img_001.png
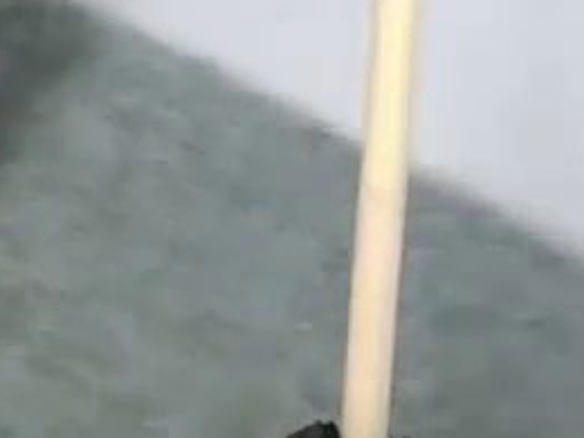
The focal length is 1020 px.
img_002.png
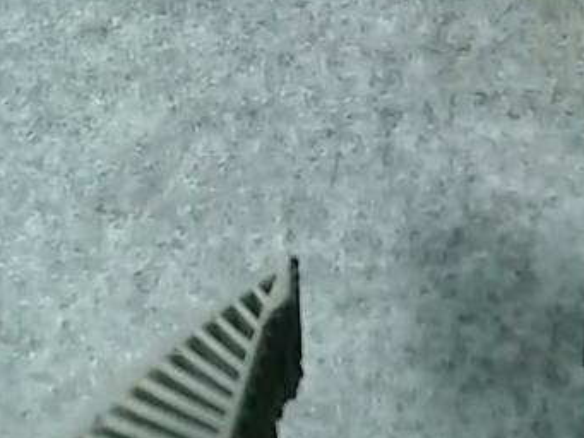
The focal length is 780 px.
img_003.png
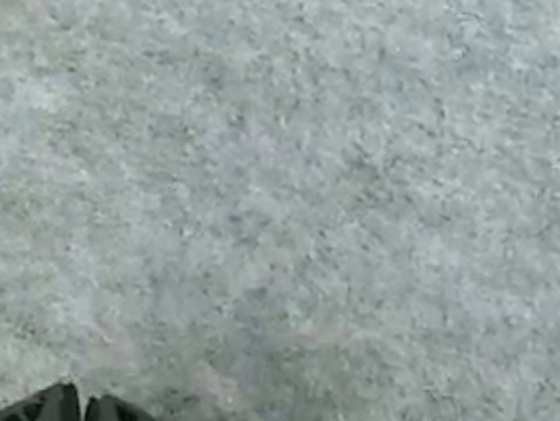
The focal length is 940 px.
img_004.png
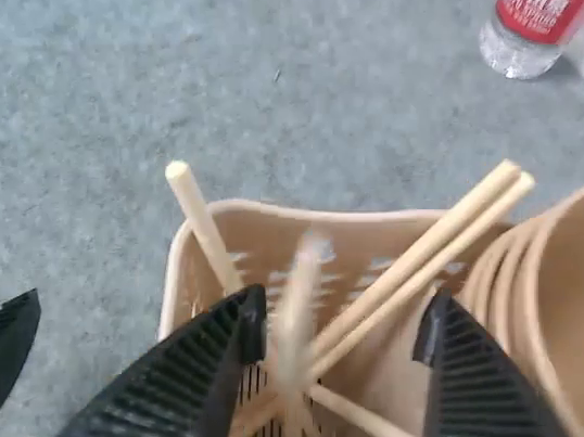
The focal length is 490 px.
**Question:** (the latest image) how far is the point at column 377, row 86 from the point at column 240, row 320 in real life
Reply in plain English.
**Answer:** The distance is about 30.2 cm.

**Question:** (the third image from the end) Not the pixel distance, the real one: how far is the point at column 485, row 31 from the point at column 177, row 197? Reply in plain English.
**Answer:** Close to 7.6 cm.

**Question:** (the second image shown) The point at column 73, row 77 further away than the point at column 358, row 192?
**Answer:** Yes

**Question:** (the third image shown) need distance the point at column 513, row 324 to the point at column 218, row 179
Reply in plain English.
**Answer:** About 7.8 cm, straight-line.

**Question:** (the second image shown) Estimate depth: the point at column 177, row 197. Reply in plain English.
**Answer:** The camera is 17.4 cm from the point at column 177, row 197.

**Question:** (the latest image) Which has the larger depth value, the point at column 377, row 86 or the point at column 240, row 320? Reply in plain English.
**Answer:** The point at column 377, row 86.

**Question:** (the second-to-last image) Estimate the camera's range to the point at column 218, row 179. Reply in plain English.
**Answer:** It's about 21.9 cm away.

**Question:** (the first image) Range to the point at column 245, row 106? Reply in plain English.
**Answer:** I'd say 27.4 cm.

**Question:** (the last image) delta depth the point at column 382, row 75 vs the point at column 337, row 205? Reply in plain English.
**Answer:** It's 6.4 cm farther away.

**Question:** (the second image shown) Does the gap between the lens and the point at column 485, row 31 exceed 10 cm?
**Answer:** Yes

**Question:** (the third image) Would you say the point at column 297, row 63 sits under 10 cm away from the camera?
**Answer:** No

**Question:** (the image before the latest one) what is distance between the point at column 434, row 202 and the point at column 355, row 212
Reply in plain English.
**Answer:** I get 2.3 cm.

